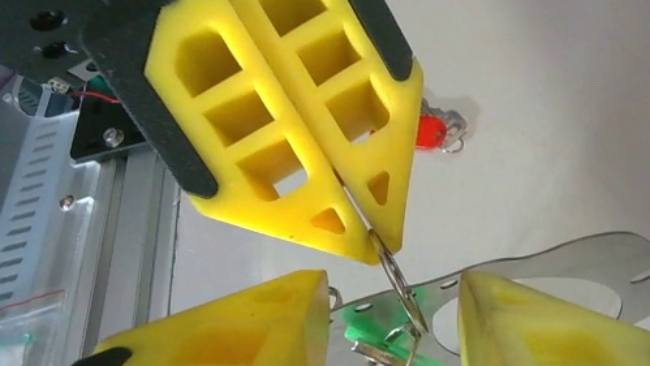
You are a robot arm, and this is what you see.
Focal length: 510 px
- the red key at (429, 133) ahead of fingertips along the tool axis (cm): 20
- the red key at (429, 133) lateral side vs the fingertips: right
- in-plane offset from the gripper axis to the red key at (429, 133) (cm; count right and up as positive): 2, -8
